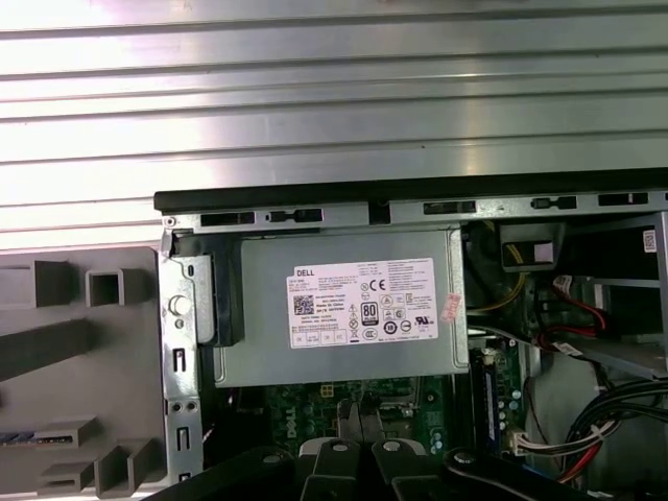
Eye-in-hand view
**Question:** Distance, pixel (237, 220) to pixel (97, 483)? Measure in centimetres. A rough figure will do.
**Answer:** 27 centimetres

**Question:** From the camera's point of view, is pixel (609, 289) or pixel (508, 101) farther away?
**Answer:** Pixel (508, 101)

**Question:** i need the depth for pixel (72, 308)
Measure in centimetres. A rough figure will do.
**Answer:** 36 centimetres

